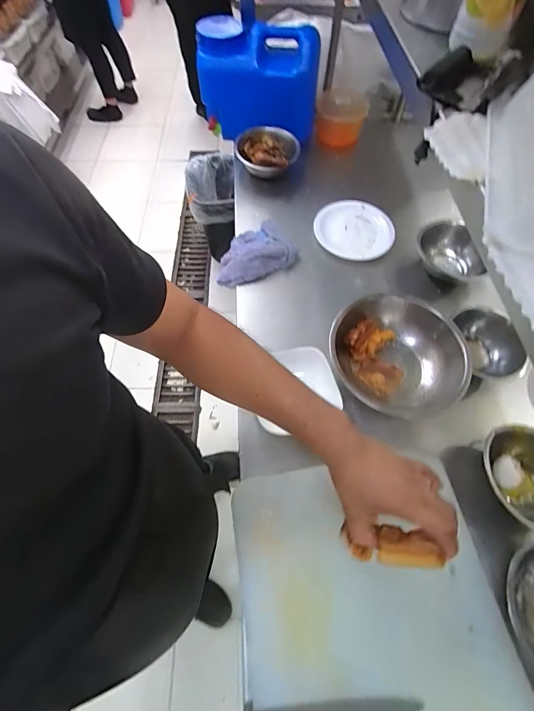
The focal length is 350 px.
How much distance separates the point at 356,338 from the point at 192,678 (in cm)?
126.0

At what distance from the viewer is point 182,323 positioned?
40.9cm

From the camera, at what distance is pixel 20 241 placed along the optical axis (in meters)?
0.199

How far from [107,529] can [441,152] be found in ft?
1.521

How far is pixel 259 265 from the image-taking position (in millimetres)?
747

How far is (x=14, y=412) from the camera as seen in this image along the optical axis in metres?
0.196

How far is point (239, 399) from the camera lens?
0.453 m

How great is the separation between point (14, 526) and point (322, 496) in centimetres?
42.7

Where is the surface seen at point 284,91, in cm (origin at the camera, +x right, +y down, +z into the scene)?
(4.5, -67.9, 84.5)

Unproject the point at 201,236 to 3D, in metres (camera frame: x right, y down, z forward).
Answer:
(-0.373, -0.695, 1.954)

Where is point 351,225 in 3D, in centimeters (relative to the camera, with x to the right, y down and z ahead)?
(21.1, -32.8, 85.1)

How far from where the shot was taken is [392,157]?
105.8 centimetres

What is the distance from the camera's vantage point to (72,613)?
0.853 ft

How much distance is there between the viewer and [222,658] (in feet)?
4.093

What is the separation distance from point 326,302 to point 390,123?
683 millimetres

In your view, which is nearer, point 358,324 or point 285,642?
point 285,642

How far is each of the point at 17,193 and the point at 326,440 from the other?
355mm

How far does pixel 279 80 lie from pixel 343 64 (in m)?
0.233

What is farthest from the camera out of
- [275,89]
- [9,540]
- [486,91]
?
[275,89]

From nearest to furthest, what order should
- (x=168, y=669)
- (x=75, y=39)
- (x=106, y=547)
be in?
(x=106, y=547) < (x=168, y=669) < (x=75, y=39)

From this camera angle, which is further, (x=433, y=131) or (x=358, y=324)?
(x=358, y=324)

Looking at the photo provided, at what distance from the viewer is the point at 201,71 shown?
2.750 feet

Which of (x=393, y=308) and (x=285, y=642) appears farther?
(x=393, y=308)
